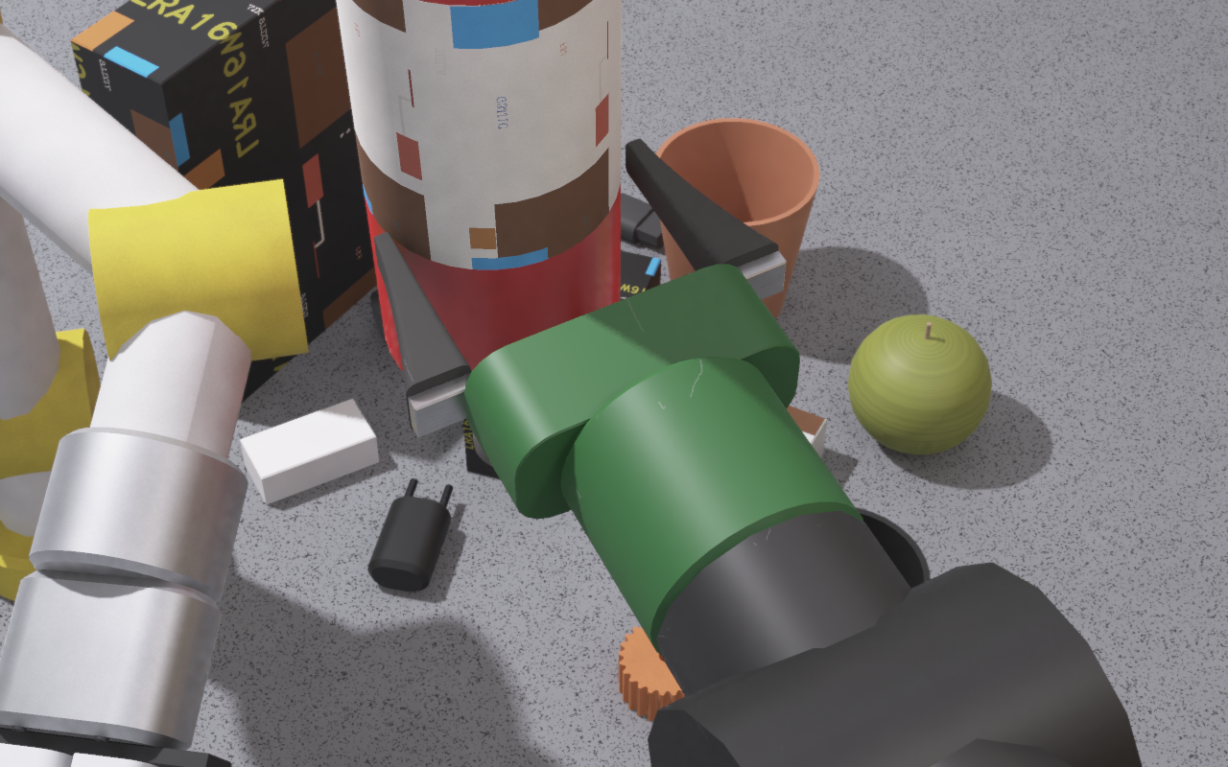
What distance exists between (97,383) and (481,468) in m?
0.20

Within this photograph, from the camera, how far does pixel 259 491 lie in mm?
1070

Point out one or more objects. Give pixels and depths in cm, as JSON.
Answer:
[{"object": "plug", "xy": [411, 541], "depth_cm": 102.0}, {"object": "box", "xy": [309, 451], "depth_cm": 106.3}]

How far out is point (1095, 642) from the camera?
100.5cm

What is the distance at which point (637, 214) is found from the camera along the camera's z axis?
120.1cm

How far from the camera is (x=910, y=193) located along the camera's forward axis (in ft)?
4.07

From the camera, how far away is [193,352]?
28.83 inches

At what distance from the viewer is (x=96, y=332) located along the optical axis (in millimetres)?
1155

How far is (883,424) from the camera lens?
3.469 ft

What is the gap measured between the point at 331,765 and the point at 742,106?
537 millimetres

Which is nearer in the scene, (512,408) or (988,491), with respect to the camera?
(512,408)

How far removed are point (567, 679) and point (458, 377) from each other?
1.255ft

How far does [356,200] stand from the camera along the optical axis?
1.12 m

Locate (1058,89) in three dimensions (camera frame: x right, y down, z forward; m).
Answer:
(0.285, -0.188, 1.310)

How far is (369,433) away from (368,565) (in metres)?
0.08

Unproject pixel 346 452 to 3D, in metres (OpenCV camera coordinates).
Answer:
(-0.139, 0.036, 1.068)

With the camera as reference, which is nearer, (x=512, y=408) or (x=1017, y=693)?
(x=1017, y=693)
